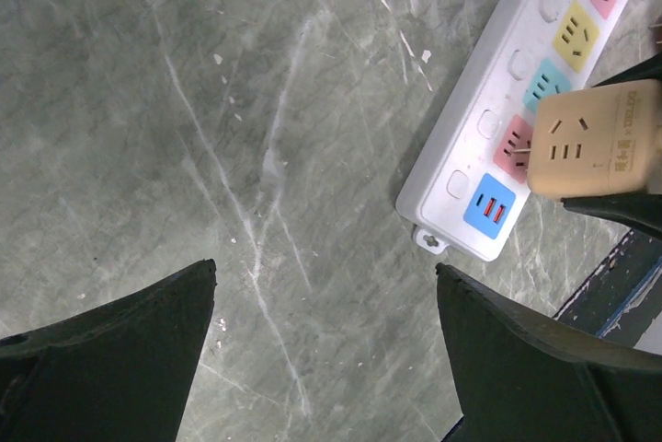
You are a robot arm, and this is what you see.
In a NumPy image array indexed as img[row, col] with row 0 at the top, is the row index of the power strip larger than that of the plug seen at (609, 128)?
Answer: No.
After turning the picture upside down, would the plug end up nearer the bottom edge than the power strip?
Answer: No.
